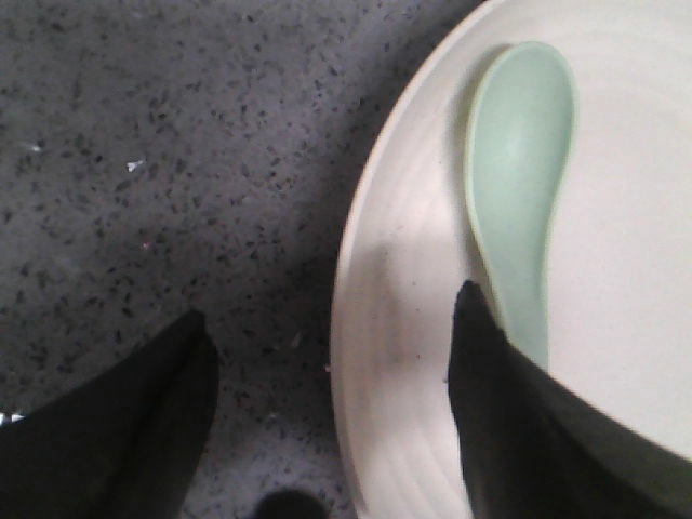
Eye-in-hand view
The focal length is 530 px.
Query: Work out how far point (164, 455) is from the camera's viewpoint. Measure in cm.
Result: I'd estimate 8.7 centimeters.
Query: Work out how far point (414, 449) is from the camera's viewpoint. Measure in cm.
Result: I'd estimate 16.6 centimeters.
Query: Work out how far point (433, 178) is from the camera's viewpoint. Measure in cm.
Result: I'd estimate 16.6 centimeters.
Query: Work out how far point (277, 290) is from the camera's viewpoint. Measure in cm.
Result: I'd estimate 15.7 centimeters.
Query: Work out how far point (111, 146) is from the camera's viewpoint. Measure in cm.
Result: I'd estimate 14.5 centimeters.
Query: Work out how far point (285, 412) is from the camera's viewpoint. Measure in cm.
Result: I'd estimate 15.6 centimeters.
